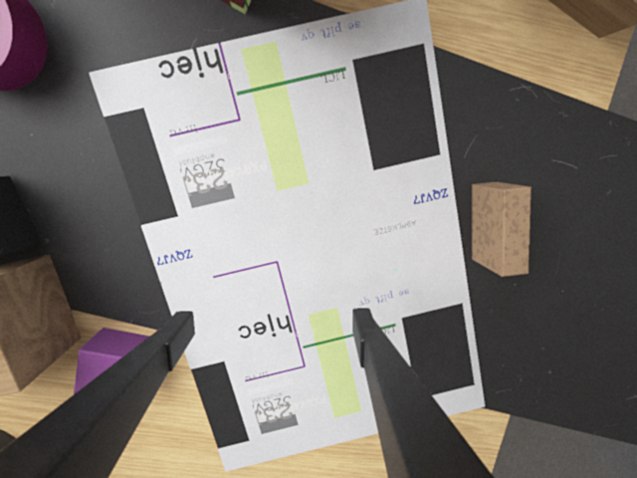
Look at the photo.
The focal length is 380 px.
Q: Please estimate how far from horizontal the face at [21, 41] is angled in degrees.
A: 89 degrees.
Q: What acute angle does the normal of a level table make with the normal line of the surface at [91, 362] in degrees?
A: 0 degrees.
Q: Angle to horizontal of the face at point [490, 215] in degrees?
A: 90 degrees.
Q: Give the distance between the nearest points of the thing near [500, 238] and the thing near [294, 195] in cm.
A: 0.6 centimeters.
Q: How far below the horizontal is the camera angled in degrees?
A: 77 degrees.
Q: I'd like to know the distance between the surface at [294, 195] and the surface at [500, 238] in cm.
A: 13.2 centimeters.
